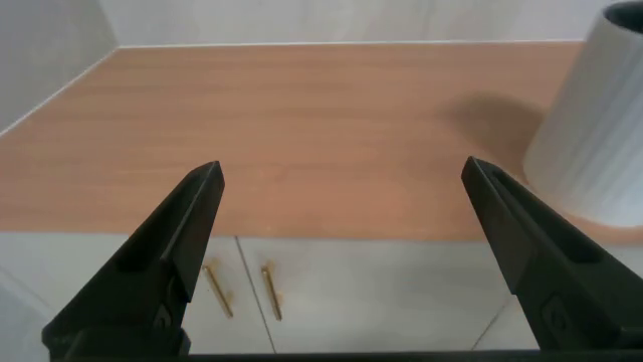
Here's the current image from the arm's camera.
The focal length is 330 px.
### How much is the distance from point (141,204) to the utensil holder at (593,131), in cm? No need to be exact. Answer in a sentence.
Going straight from point (141,204) to the utensil holder at (593,131) covers 53 centimeters.

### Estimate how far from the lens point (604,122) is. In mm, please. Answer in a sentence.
The camera is separated from point (604,122) by 322 millimeters.

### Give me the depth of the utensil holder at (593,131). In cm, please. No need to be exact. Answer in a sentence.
Looking through the camera, the utensil holder at (593,131) is about 33 centimeters away.

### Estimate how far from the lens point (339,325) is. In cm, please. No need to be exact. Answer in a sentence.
Relative to the camera, point (339,325) sits at a depth of 60 centimeters.

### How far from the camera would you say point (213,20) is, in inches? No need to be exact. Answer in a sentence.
The distance from the camera to point (213,20) is 32 inches.

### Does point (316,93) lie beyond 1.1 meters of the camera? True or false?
False

